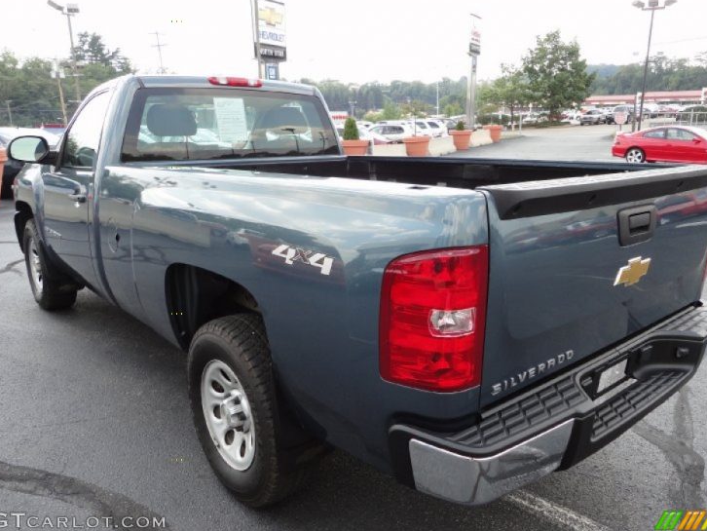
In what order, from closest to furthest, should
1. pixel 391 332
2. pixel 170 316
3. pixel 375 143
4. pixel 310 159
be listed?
pixel 391 332
pixel 170 316
pixel 310 159
pixel 375 143

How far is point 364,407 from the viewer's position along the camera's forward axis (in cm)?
187

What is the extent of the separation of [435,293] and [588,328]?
0.80 metres

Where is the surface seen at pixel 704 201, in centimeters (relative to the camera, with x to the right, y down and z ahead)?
(161, -29, 252)

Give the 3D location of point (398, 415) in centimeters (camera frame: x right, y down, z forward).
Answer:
(15, 48, 180)

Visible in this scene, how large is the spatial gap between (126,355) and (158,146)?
1.74m

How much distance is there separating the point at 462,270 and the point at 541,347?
0.52m

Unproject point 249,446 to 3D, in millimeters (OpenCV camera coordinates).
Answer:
(-458, 801, 2484)

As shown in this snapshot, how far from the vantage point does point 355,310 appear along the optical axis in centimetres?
179

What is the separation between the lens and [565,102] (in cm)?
6295

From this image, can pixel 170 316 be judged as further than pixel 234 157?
No

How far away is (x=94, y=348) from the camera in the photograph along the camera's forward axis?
4479 mm

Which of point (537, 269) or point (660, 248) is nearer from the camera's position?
point (537, 269)

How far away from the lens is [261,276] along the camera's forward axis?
2143mm

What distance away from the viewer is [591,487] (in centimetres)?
269

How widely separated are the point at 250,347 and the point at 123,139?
1.85 m

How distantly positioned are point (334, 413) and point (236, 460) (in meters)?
0.85

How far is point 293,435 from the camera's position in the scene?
2281mm

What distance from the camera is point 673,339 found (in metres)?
2.43

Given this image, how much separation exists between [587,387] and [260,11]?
83.6 ft

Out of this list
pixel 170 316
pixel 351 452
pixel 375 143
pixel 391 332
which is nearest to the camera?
pixel 391 332

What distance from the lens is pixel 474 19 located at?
35.3m
